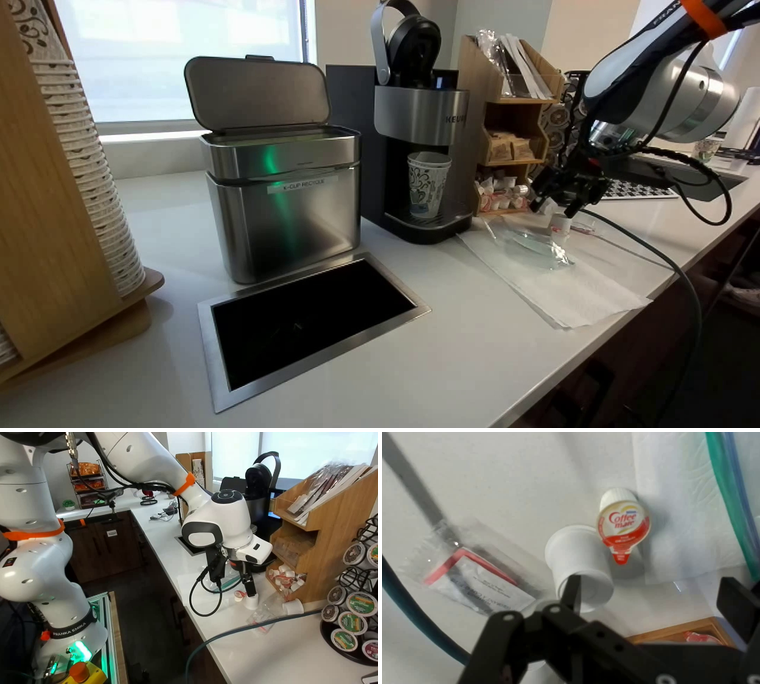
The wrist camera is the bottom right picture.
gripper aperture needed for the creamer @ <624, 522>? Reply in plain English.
Maybe 3.3 cm.
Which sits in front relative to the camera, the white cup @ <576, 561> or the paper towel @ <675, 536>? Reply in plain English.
Looks like the white cup.
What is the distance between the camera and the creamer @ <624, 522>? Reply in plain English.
Around 15.8 cm.
